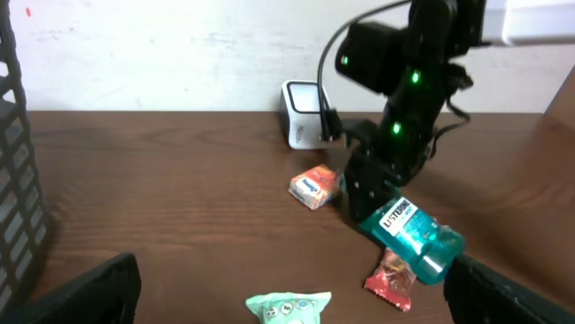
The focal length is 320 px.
**Is the point at (422, 0) further away from the camera than the point at (85, 126)?**
nope

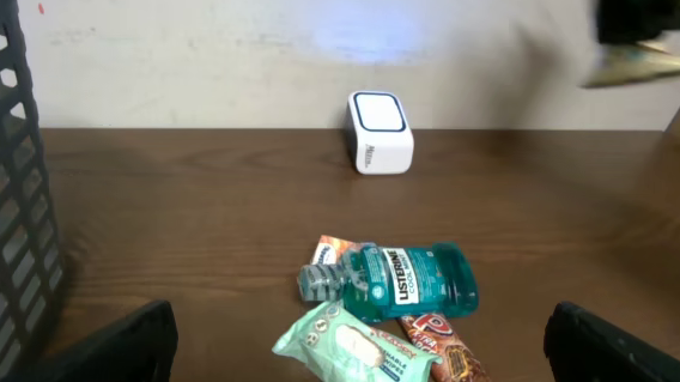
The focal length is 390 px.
**Is the point at (272, 321) further away from the camera than the point at (566, 62)?**
nope

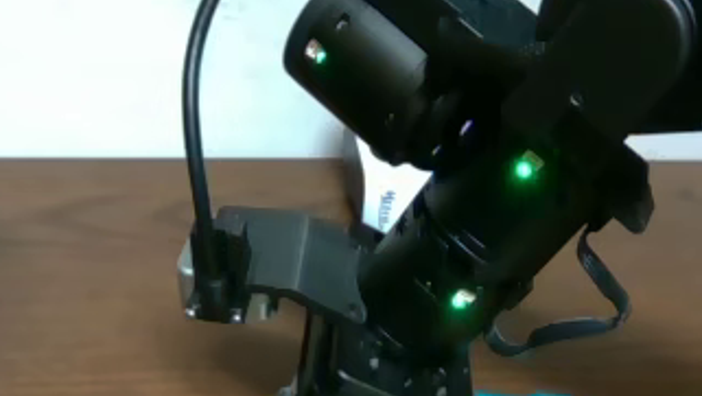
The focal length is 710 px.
**Is the point at (147, 217) further away from the camera than the point at (442, 195)?**
yep

